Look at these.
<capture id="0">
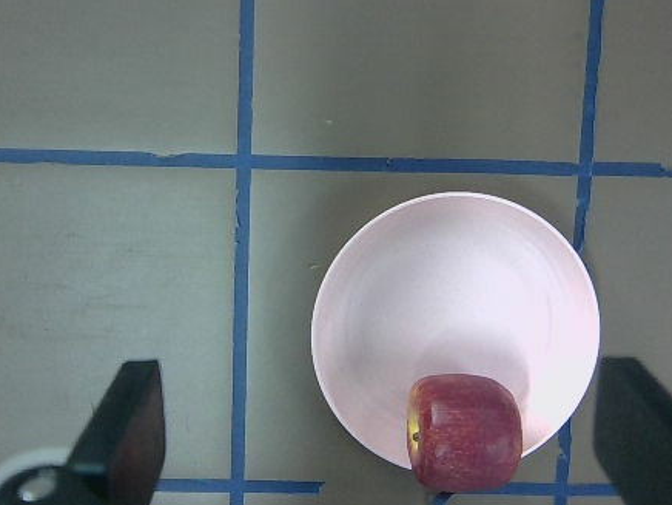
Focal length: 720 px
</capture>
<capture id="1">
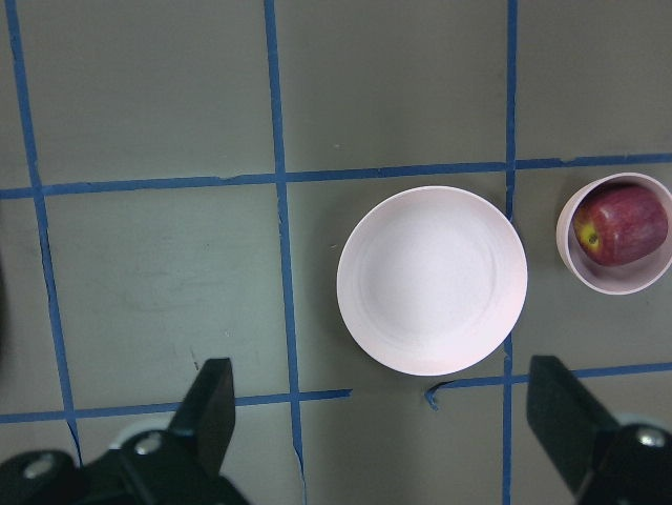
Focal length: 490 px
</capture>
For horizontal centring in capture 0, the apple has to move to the left.
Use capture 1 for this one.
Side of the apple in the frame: right.
